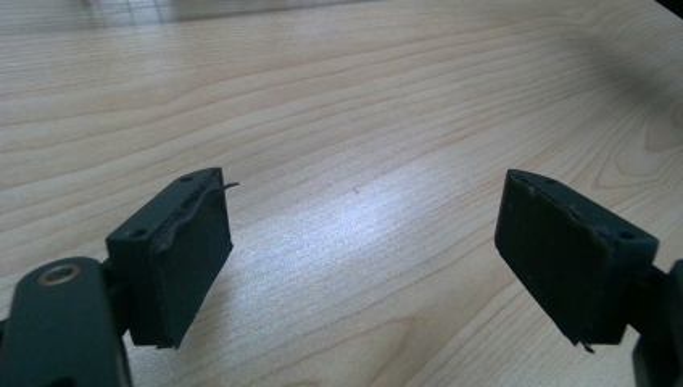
Give me the depth of the point at column 298, row 91. Report lengths in cm. A rough figure will do. Answer: I'd estimate 17 cm.
How far is the point at column 298, row 91 to the point at column 100, row 129, in cm? A rough figure will do. Answer: My estimate is 8 cm.
Is it the point at column 285, row 18 or the point at column 231, row 124 that's farther from the camera? Answer: The point at column 285, row 18.
Estimate how far from the lens the point at column 84, row 115 is. Report lengths in cm. A rough figure will do. Answer: It's about 13 cm away.
